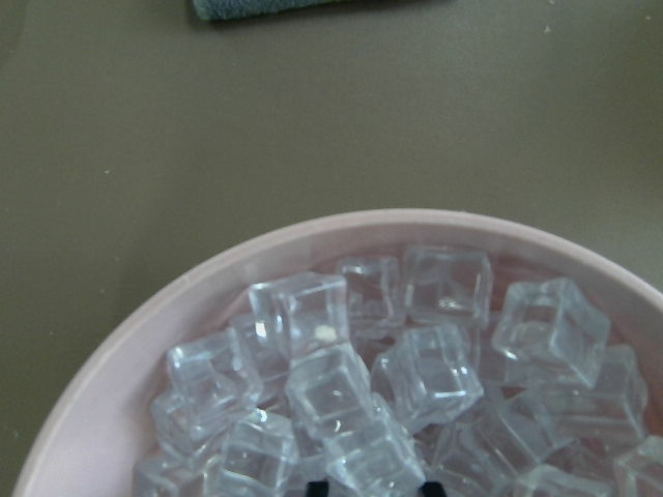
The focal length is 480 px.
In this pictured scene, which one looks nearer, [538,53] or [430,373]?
[430,373]

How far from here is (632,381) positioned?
13.4cm

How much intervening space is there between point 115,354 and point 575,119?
0.210 metres

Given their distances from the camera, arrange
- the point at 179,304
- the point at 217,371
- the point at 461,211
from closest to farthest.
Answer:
1. the point at 179,304
2. the point at 217,371
3. the point at 461,211

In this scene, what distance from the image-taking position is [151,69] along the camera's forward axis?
0.729 ft

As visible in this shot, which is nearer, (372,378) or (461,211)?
(372,378)

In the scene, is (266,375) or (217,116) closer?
(266,375)

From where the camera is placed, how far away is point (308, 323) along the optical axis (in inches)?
5.47

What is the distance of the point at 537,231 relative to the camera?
21.5 cm

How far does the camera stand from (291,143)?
0.219m

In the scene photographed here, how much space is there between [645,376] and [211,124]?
192 millimetres

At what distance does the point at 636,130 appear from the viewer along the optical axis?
217 millimetres

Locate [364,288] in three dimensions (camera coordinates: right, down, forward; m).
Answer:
(0.009, 0.012, 0.137)

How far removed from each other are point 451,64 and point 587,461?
168 mm

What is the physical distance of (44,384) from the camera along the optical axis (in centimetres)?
21.5

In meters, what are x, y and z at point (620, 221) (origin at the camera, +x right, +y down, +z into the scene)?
(0.129, -0.012, 0.215)

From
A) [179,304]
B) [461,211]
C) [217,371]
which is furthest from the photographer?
[461,211]

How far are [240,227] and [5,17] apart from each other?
0.151m

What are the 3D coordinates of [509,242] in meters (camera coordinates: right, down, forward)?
(0.045, -0.001, 0.121)

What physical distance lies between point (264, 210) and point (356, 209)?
0.138 ft

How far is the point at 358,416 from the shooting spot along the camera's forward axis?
135 millimetres

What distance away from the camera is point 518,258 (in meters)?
0.127
